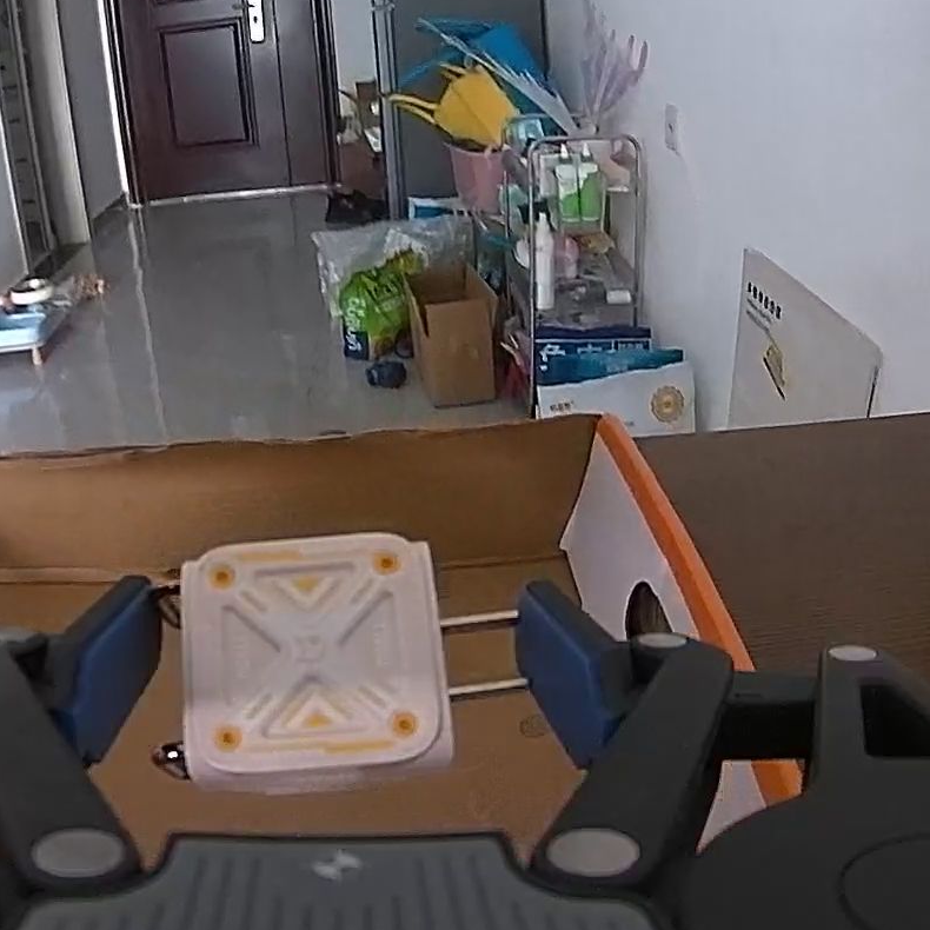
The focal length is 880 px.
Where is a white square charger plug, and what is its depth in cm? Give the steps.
Position in the image: (303, 683)
Edge pixels: (183, 672), (443, 649)
Apparent size = sqrt((443 - 183)^2 + (672 - 649)^2) = 261 px
Physical size: about 3.8 cm
Distance = focal length * physical size / apparent size = 880 * 3.8 / 261 = 12.8 cm
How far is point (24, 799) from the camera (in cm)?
6.1
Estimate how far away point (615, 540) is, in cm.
31.0
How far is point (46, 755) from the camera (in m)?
0.07
